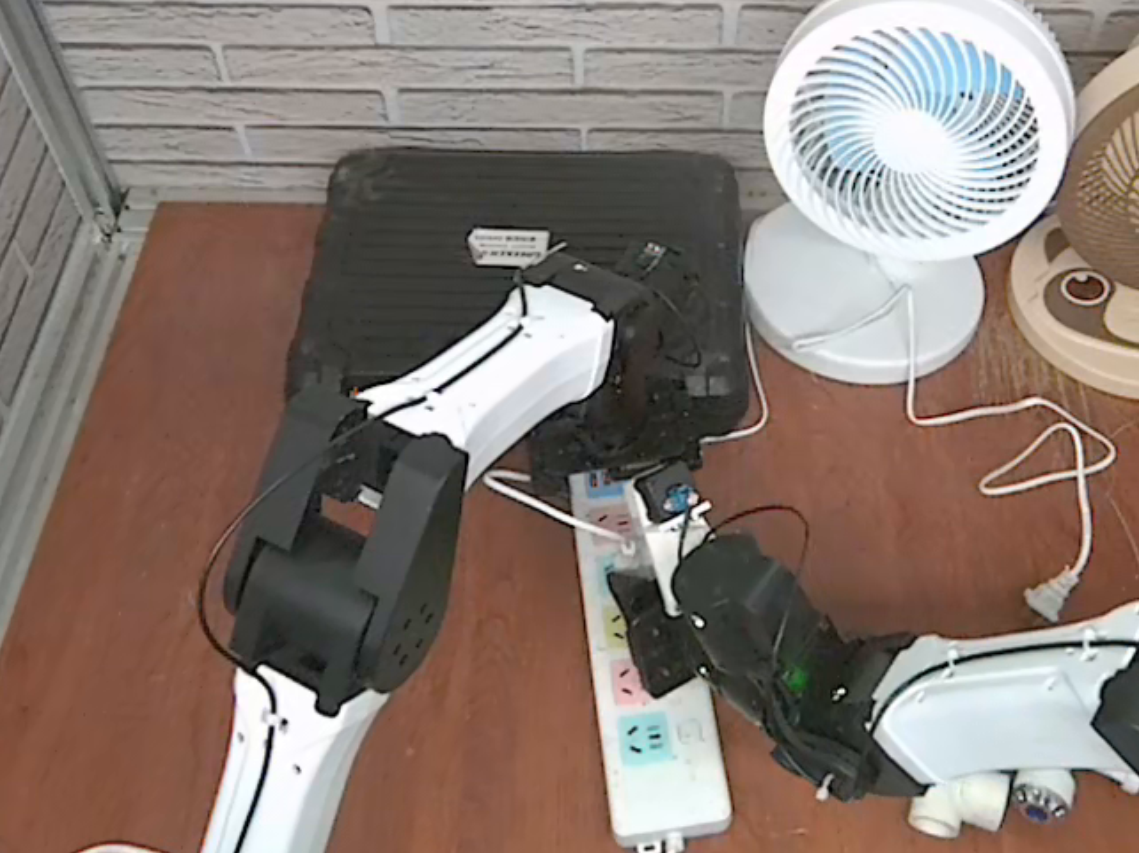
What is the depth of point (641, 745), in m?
0.865
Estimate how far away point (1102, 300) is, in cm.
112.3
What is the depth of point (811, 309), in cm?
109.5
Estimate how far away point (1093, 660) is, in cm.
55.6
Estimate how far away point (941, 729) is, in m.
0.639
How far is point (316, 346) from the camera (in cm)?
102.3
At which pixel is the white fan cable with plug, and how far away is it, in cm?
(1052, 603), 94.3 cm
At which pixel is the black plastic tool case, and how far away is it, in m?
(408, 243), 1.088 m
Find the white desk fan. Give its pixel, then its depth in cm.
(912, 148), 93.8 cm
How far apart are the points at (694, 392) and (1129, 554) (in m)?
0.361
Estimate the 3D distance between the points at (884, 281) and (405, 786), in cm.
56.8
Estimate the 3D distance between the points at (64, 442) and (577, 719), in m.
0.506
